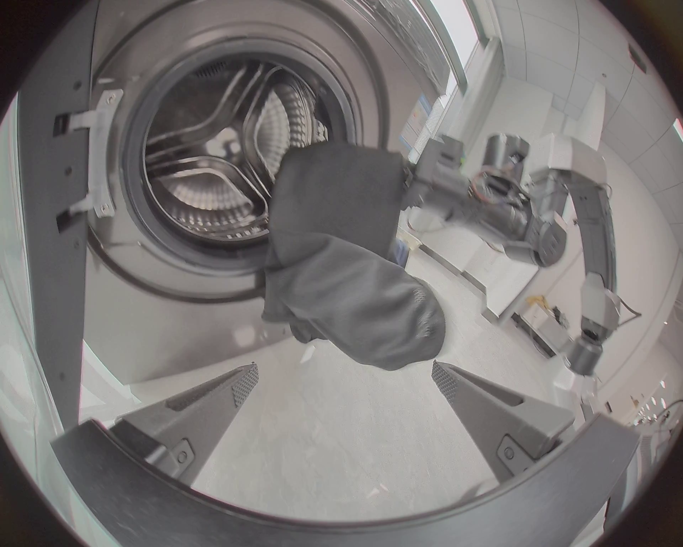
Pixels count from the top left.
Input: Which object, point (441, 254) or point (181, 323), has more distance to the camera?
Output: point (441, 254)
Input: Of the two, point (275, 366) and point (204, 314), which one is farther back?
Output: point (275, 366)
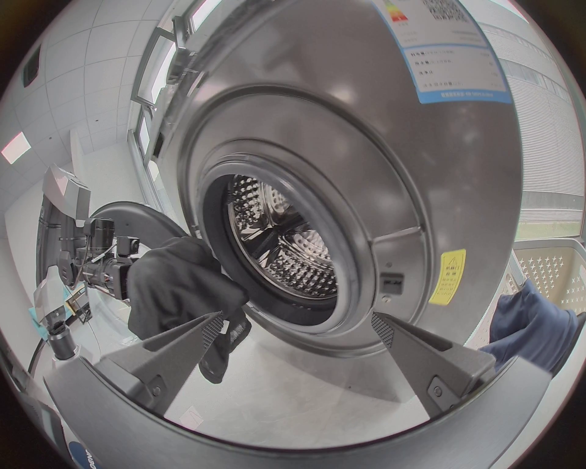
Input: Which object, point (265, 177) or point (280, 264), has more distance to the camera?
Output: point (280, 264)
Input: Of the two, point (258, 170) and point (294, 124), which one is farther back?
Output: point (258, 170)
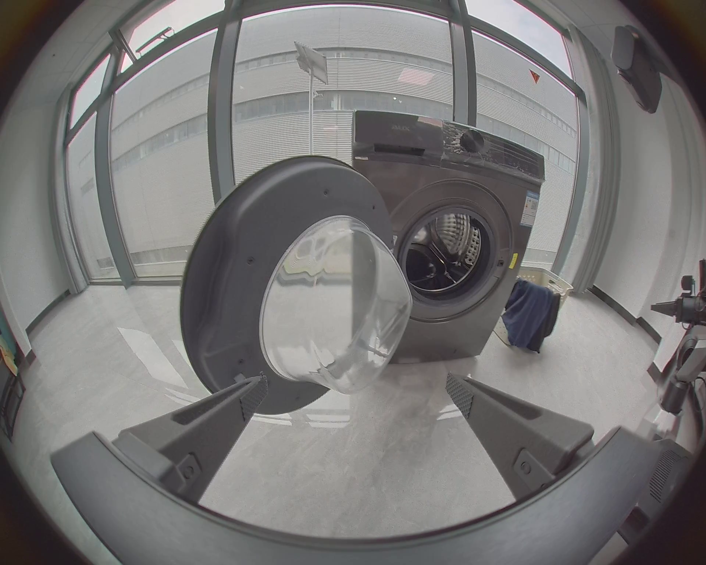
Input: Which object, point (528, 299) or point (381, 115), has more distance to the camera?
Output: point (528, 299)
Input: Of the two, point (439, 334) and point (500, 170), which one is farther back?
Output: point (439, 334)
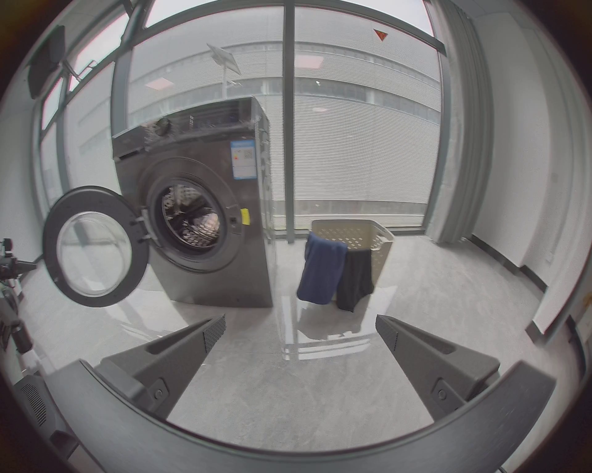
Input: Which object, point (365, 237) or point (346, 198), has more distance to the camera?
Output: point (346, 198)
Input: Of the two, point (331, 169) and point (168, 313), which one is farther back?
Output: point (331, 169)
